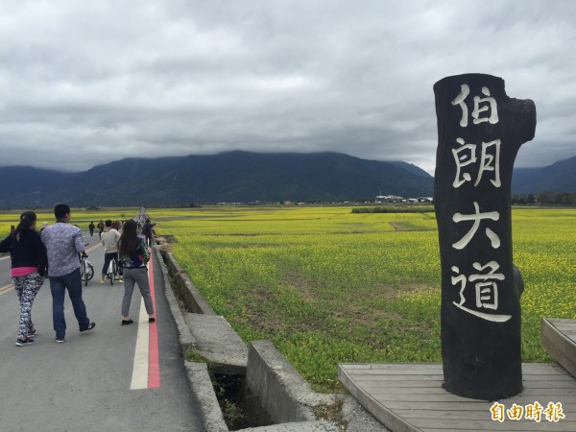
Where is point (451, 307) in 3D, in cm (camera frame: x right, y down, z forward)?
(144, 81, 432)

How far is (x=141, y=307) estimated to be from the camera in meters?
9.66

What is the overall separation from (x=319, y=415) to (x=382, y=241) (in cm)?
2340

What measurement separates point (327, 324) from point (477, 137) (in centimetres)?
561

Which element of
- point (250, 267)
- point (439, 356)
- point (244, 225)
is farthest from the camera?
point (244, 225)

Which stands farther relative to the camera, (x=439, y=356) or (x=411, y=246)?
(x=411, y=246)

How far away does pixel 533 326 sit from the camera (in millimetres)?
8477

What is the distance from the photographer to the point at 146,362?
606cm

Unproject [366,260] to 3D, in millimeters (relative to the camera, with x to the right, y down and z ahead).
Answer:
(2923, 1668, 18375)

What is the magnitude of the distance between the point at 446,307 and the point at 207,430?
2348 millimetres

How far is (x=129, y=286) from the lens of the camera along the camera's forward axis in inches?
320

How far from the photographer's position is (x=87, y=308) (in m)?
9.74

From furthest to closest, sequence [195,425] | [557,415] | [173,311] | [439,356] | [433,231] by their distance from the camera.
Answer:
1. [433,231]
2. [173,311]
3. [439,356]
4. [195,425]
5. [557,415]

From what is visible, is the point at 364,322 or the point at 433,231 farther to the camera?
the point at 433,231

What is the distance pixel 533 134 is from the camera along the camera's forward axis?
4.34 meters

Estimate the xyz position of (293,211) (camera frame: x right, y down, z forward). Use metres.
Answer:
(0.85, -0.69, 78.81)

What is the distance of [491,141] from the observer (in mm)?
4254

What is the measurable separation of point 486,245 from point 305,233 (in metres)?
31.2

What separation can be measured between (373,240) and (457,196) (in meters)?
24.1

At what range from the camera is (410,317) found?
9453mm

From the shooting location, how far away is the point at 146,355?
634 centimetres

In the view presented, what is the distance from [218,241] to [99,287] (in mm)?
16574

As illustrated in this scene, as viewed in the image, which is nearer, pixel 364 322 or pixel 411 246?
pixel 364 322
